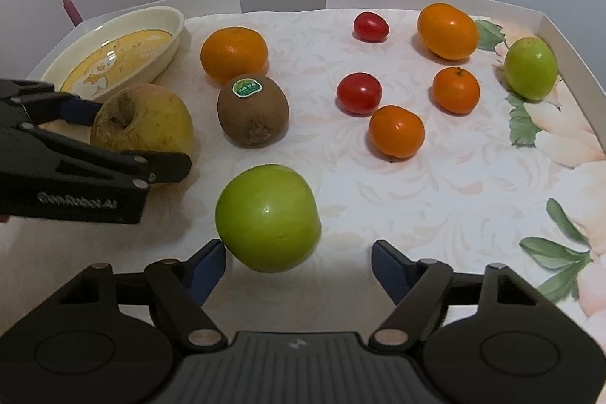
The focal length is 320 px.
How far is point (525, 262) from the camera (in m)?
0.148
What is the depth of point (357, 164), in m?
0.204
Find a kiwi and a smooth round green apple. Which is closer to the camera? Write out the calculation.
Kiwi: at (253, 111), depth ≈ 19.8 cm
Smooth round green apple: at (267, 220), depth ≈ 13.6 cm
Comparison: 13.6 < 19.8
Closer to the camera: smooth round green apple
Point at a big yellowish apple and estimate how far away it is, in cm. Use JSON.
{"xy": [147, 116], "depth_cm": 17.0}
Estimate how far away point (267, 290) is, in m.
0.161
